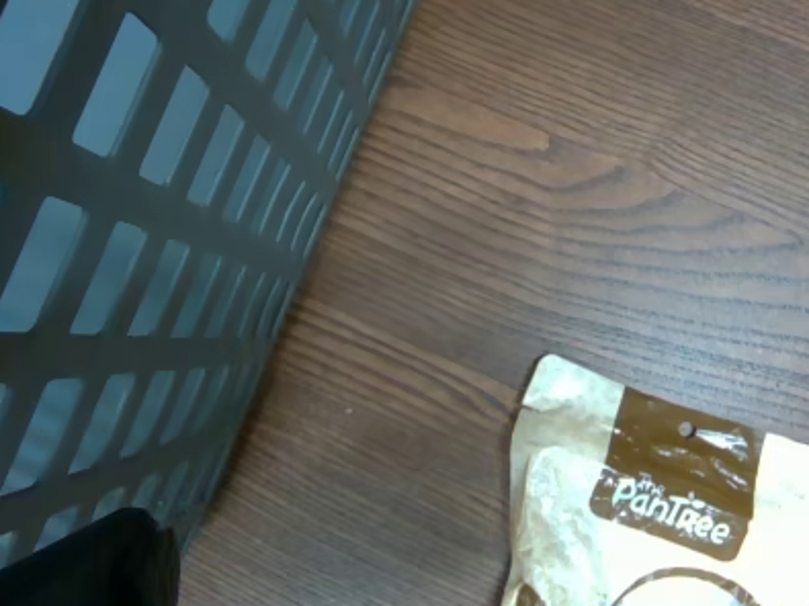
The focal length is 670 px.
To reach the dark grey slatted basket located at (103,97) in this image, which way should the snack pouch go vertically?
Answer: up
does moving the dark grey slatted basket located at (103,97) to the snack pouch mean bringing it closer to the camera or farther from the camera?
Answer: farther
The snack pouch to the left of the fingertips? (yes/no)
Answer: No.
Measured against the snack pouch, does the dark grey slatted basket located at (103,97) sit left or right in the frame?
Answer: left
